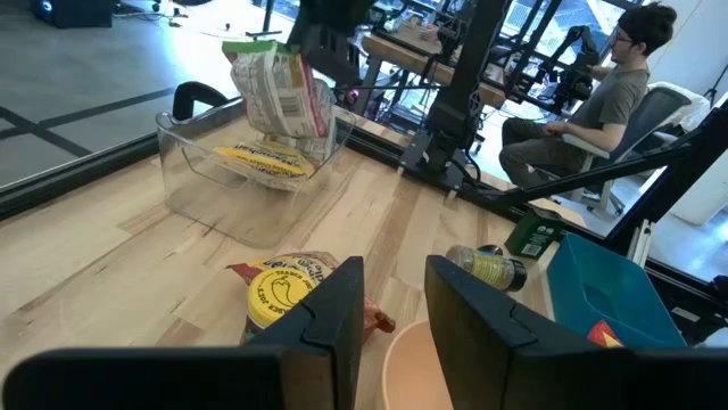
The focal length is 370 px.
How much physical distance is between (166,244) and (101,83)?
2586mm

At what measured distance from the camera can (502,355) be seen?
61mm

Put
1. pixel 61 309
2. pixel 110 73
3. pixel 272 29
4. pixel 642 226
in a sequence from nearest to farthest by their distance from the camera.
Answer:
pixel 61 309, pixel 642 226, pixel 110 73, pixel 272 29

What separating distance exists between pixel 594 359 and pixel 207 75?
11.106 feet

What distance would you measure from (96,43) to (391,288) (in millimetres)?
3402

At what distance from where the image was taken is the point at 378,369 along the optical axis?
35.0 centimetres

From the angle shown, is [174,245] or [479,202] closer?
[174,245]

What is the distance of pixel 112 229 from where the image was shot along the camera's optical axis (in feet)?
1.244

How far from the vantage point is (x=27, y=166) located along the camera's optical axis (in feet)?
5.124

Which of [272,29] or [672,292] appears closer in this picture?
[672,292]

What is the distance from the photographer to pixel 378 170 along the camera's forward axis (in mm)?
689

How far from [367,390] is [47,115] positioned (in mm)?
2372

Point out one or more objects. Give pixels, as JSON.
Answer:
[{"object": "person", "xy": [592, 97]}]

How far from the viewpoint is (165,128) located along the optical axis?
375 millimetres

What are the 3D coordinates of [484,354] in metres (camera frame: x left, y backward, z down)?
(-0.022, -0.068, 0.027)

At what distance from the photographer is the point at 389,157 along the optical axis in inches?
28.15

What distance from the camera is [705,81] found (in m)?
3.359

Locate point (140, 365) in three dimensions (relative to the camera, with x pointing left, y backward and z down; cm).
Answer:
(2.1, -3.4, 1.5)
